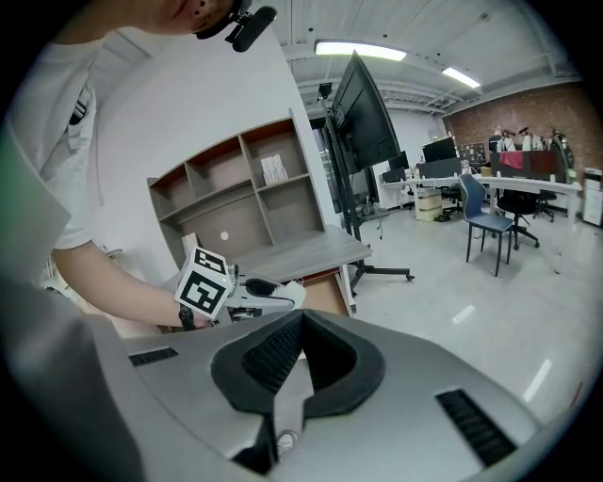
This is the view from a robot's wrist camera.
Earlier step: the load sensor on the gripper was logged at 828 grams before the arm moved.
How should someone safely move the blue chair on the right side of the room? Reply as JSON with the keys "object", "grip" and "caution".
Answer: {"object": "blue chair", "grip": "hold the backrest and the seat edge firmly", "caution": "lift it rather than dragging it, and keep the legs clear of nearby furniture"}
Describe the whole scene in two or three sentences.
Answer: This is a wide-angle view of an office-like room with a pale shiny floor, desks and chairs, and a brick wall in the far background. On the left, a person in a white top stands near a desk with a shelving unit, holding a device with a black-and-white square marker on it. A big screen on a wheeled stand is near the middle, and grey and black gripper parts fill the bottom of the view.
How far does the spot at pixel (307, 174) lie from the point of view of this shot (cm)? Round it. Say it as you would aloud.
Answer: Sixty centimetres
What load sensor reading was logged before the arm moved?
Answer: 828 grams
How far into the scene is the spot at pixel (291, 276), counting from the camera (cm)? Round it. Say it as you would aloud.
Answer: Thirty-seven centimetres
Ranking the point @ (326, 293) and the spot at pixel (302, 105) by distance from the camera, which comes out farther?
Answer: The spot at pixel (302, 105)
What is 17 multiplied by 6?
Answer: 102
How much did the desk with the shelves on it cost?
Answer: Can't tell from the photo.
